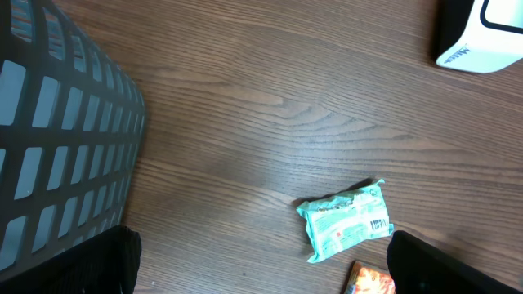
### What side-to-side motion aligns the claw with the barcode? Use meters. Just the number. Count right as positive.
0.151

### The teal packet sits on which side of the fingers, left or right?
right

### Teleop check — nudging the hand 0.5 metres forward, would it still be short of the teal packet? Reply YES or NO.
NO.

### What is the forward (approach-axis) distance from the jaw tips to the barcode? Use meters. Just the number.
0.194

